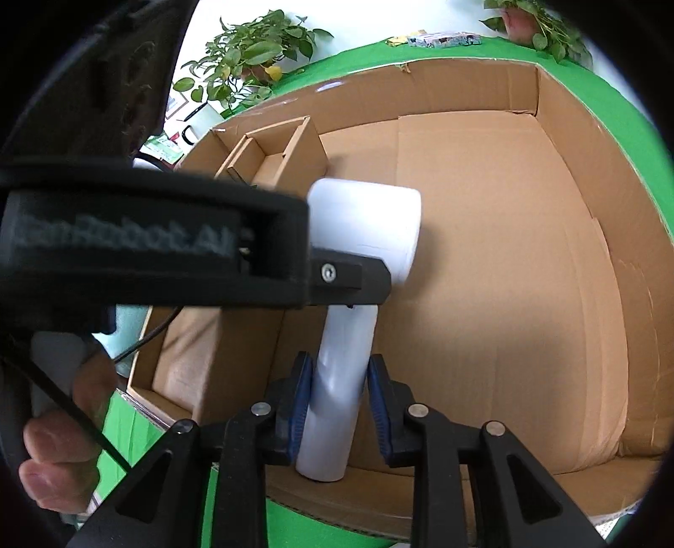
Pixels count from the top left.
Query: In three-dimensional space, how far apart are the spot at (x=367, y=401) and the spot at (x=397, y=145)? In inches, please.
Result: 8.8 in.
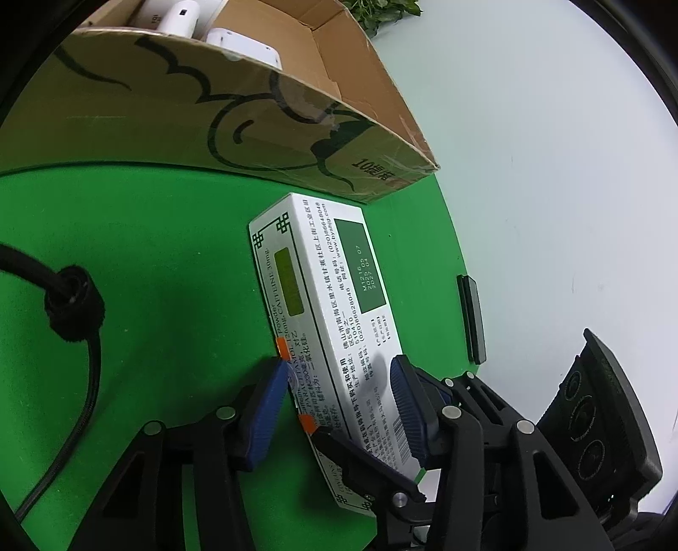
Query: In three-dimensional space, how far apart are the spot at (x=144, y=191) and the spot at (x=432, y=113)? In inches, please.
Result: 26.8 in.
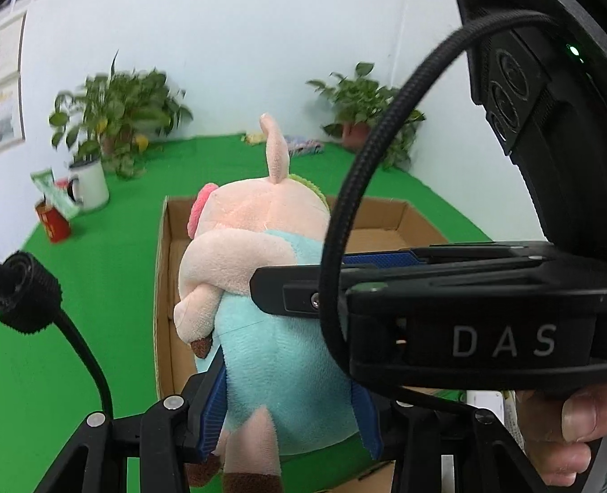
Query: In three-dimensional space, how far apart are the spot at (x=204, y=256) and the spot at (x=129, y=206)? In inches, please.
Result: 20.2 in.
